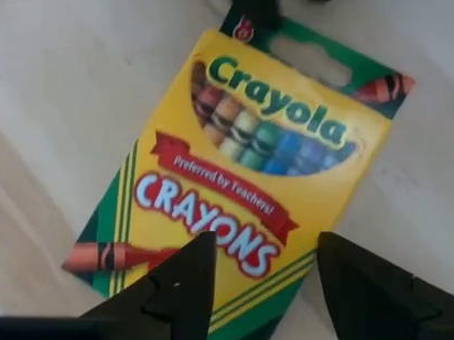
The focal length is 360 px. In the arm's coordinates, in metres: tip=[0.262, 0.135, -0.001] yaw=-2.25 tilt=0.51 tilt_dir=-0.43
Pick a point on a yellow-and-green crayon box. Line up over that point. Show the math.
Yellow-and-green crayon box: at (249, 160)
Spot straight below the gripper: (269, 244)
Gap right in the image ≈ -0.006 m
Gap up in the image ≈ 0.027 m
Image right, in the arm's axes = (cos(yaw), sin(yaw)) = (cos(-2.25), sin(-2.25)) = (-0.628, -0.778)
Image up, in the arm's axes = (-sin(yaw), cos(yaw)) = (0.778, -0.628)
Move = gap right × image right + gap up × image up = -0.006 × (-0.628, -0.778) + 0.027 × (0.778, -0.628) = (0.025, -0.012) m
New position = tip + move = (0.262, 0.135) + (0.025, -0.012) = (0.287, 0.123) m
Distance to move = √(0.025² + (-0.012)²) = 0.028 m
Lined up to begin with (within 0.02 m)? 0.028 ≥ 0.02, so no
